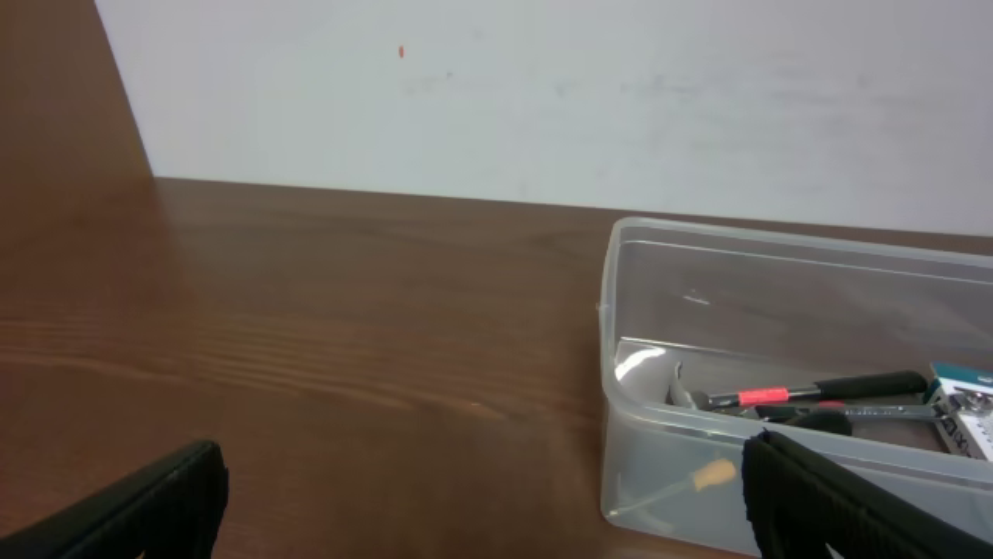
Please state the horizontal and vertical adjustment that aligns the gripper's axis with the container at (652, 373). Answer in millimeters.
To line the gripper up with the container at (652, 373) in its own frame, it should move 110 mm to the right and 148 mm down.
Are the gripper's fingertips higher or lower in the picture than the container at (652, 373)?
The gripper's fingertips are lower in the picture.
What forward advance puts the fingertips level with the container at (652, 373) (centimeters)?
Around 22.6 cm forward.
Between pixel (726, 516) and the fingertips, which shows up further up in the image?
In the image, the fingertips appear further up.
